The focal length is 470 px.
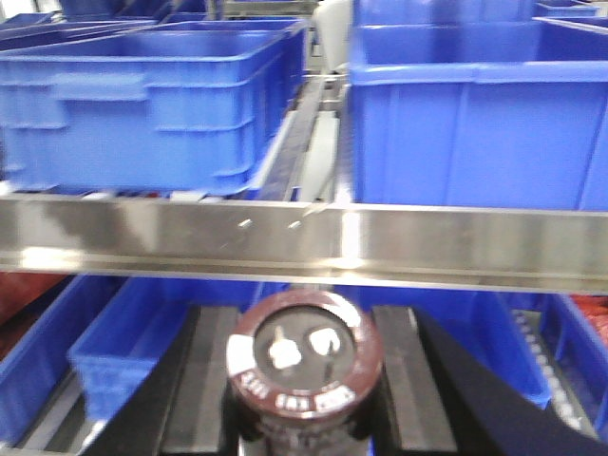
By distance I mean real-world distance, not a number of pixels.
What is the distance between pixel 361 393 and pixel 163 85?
483mm

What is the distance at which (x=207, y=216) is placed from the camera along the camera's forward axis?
1.672ft

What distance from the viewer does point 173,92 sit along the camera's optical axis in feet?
1.672

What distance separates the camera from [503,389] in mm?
79

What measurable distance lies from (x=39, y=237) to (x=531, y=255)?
21.45 inches

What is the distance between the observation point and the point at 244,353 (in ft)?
0.285

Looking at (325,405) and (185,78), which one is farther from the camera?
(185,78)

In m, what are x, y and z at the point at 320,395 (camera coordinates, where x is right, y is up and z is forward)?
(0.003, -0.031, 0.080)

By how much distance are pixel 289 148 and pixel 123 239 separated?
310 mm

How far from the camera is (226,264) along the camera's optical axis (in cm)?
54.4

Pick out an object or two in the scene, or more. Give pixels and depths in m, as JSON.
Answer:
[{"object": "cylindrical capacitor", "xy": [304, 357], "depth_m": 0.089}, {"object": "shelf", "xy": [304, 242], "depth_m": 0.526}]

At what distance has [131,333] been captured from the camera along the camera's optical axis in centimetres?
107.6

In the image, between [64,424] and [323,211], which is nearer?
[323,211]

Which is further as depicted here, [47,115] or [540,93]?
[47,115]

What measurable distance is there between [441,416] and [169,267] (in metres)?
0.497

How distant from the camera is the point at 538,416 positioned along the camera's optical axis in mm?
72

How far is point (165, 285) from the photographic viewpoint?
3.815 feet

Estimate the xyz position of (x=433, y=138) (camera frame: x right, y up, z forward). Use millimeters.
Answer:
(130, 75, 477)
